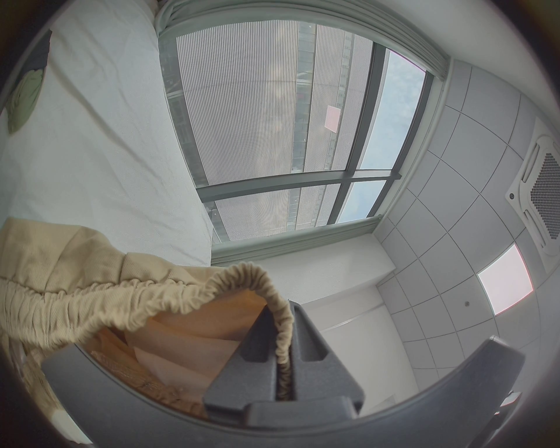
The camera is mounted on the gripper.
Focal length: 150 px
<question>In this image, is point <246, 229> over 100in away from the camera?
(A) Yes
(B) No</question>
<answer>(B)</answer>
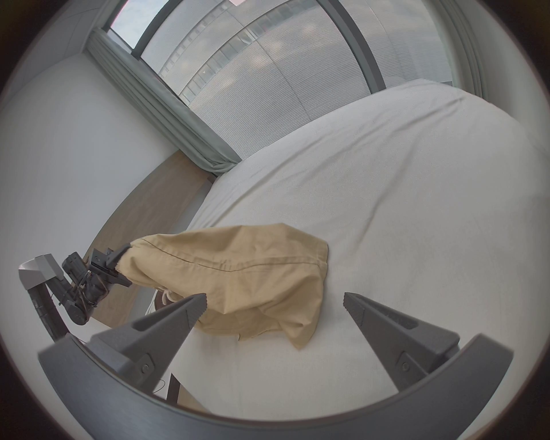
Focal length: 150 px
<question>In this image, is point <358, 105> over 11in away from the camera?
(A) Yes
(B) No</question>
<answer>(A)</answer>
